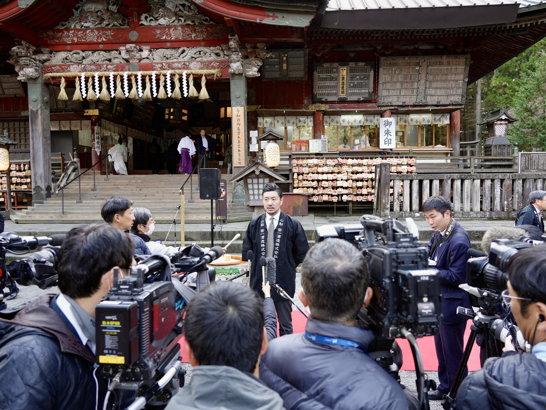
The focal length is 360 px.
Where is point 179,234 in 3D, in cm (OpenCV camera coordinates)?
(-242, 76, 939)

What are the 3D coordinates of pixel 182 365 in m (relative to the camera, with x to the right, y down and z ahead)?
(-0.97, 1.73, 3.91)

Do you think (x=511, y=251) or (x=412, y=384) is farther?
(x=412, y=384)

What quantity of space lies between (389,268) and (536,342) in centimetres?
58

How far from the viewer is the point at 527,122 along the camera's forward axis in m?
18.5

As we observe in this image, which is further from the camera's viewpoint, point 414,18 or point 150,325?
point 414,18

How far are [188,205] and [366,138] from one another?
787 centimetres

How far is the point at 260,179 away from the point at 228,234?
2596 millimetres

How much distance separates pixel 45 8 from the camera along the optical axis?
1076 centimetres

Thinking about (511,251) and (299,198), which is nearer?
(511,251)

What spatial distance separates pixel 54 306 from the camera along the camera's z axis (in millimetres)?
1614

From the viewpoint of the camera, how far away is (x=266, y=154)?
1116 centimetres

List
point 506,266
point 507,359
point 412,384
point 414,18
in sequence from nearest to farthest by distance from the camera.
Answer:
point 507,359 → point 506,266 → point 412,384 → point 414,18

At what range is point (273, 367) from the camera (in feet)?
5.16

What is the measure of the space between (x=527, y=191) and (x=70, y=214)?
12395mm

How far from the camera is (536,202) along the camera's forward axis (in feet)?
19.0

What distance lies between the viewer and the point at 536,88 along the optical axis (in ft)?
59.8

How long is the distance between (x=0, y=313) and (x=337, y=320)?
4.89 feet

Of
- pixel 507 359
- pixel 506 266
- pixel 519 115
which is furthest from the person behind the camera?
pixel 519 115

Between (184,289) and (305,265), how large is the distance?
689mm

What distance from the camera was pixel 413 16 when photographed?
35.1ft

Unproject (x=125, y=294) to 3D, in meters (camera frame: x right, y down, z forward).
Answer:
(-0.56, 0.34, 1.38)

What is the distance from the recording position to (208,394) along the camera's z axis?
3.84ft
